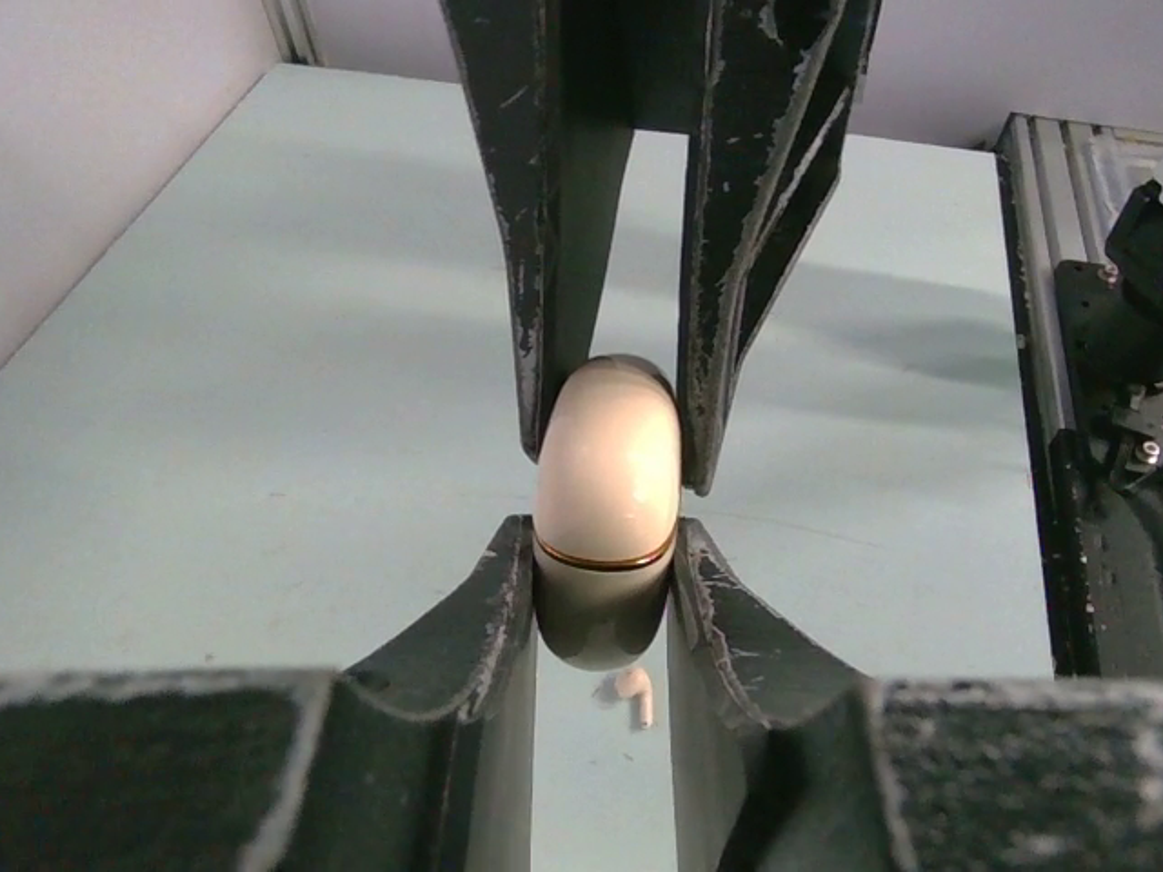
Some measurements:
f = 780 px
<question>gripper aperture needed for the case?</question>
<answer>Close to 0.022 m.</answer>
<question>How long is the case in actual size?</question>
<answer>Maybe 0.053 m.</answer>
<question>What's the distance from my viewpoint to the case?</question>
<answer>Roughly 0.118 m from the viewpoint.</answer>
